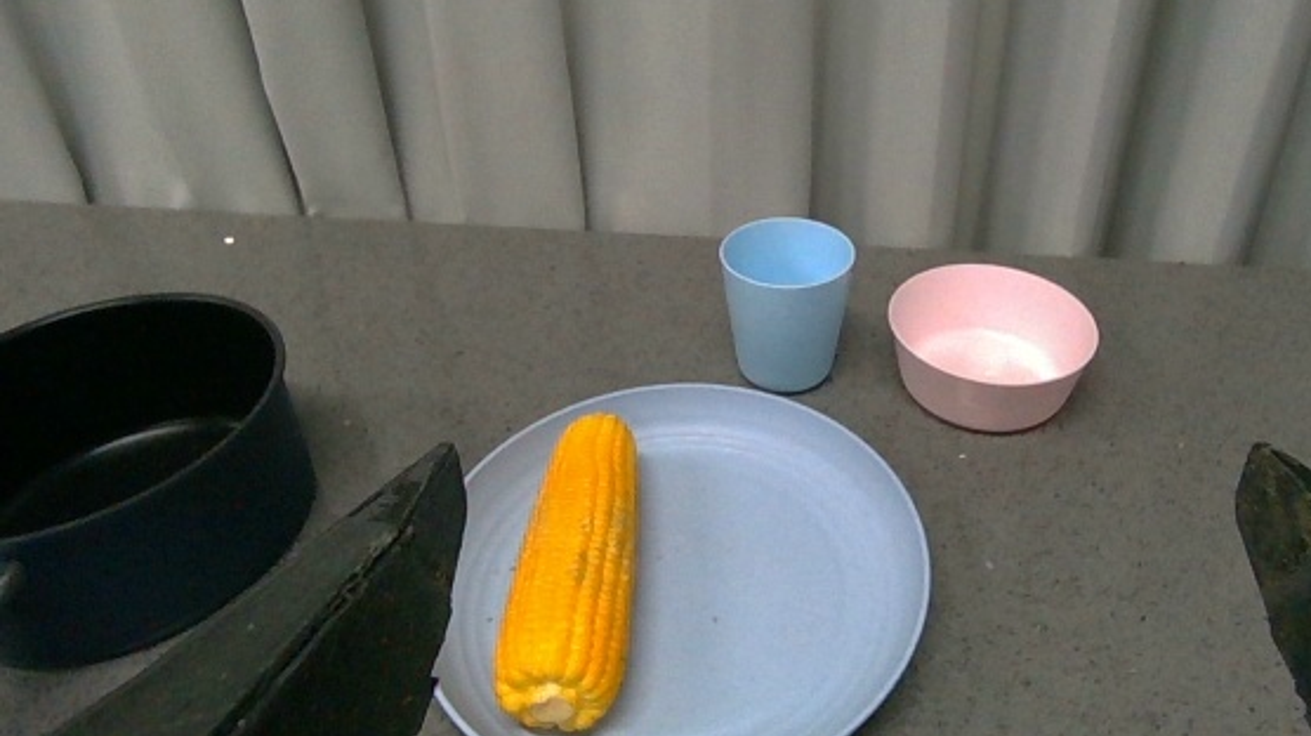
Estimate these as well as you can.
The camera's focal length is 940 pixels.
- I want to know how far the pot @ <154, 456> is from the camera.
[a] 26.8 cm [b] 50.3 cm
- b
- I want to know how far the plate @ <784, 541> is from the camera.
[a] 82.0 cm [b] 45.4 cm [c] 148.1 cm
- b
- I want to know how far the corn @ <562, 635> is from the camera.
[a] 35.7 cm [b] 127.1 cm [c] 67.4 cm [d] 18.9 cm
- a
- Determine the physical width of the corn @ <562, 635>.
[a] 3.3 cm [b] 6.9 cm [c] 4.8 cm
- c
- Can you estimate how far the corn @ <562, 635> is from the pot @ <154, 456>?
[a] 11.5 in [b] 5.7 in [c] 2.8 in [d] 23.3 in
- a
